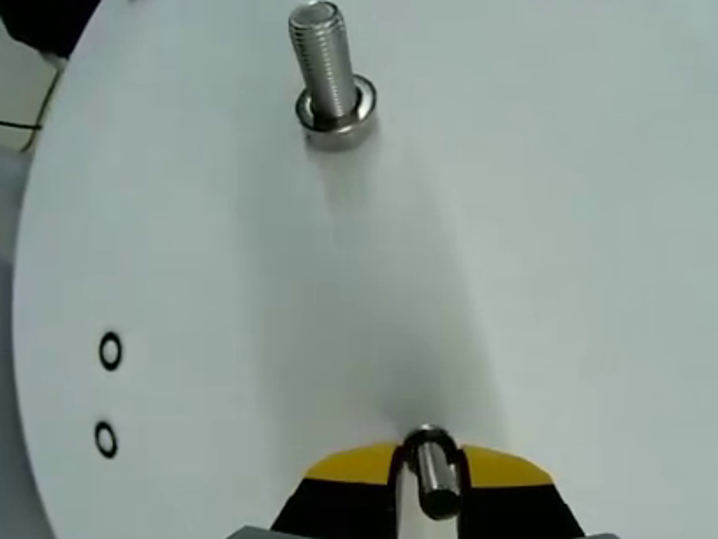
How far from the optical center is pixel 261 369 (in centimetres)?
14.0

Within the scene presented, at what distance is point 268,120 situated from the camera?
173mm

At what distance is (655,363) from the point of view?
0.385ft

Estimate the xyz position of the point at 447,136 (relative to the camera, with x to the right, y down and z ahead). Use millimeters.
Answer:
(38, -60, 157)

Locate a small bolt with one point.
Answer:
[435,464]

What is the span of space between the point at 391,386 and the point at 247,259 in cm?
7.8

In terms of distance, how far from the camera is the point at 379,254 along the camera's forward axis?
0.146 meters

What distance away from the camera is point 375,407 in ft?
0.428

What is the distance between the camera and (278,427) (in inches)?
5.25

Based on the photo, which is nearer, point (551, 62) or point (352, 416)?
point (352, 416)

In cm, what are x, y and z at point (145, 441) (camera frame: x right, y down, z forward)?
(-10.1, 7.5, 13.9)

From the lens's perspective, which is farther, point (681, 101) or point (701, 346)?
point (681, 101)

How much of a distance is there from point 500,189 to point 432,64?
0.263ft

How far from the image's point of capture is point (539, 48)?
168mm

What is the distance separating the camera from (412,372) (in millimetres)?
132

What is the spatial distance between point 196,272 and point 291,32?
0.344 ft

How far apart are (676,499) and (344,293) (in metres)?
0.179
